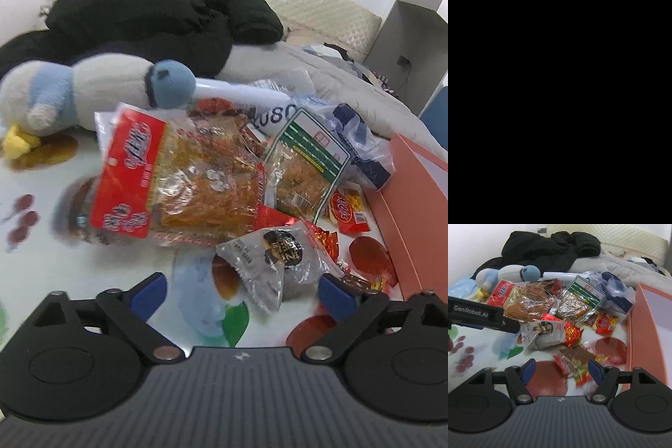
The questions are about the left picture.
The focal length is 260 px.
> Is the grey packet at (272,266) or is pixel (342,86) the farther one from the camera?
pixel (342,86)
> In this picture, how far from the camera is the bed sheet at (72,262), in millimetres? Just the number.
192
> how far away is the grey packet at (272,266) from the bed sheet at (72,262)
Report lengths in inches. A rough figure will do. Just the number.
7
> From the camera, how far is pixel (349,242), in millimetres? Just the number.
301
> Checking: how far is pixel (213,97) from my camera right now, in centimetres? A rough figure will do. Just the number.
36
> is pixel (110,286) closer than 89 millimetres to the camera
no
